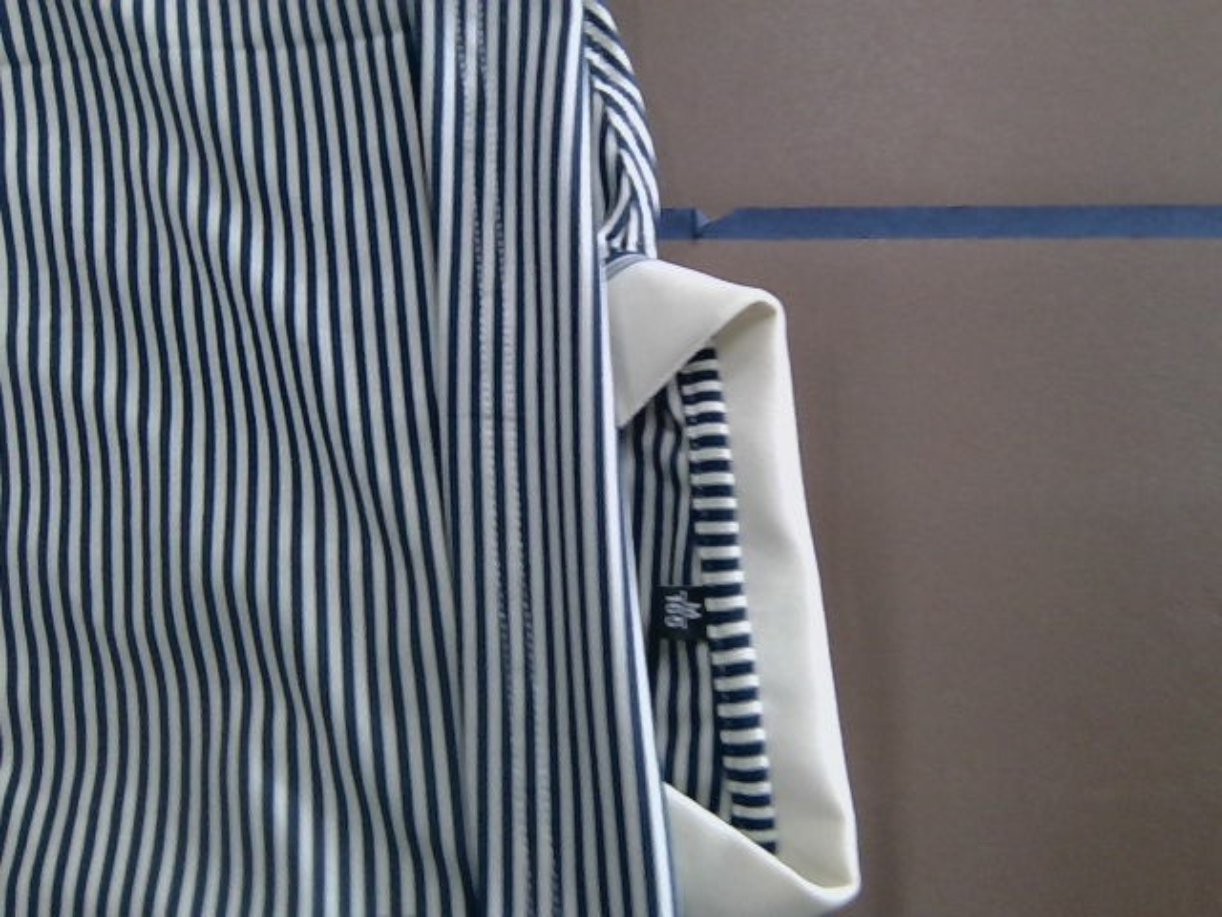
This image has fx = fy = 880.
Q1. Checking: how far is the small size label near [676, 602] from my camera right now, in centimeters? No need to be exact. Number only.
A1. 23

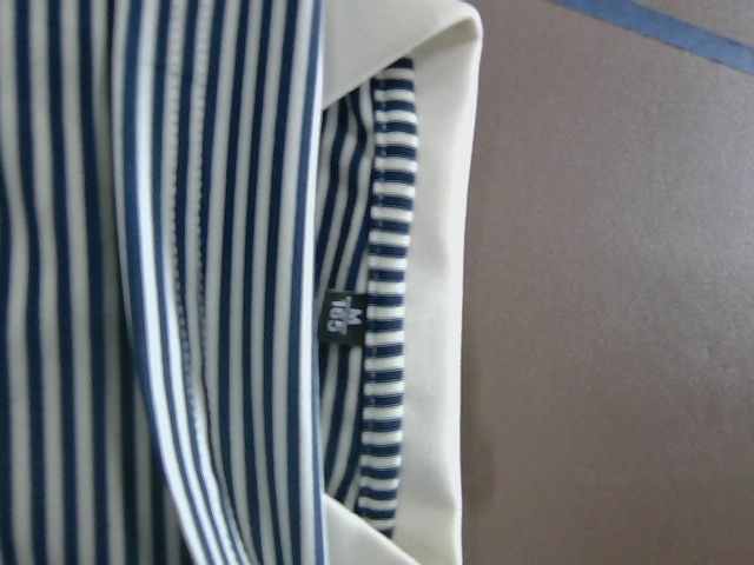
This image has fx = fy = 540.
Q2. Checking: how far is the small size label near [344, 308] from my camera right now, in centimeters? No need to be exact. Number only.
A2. 15

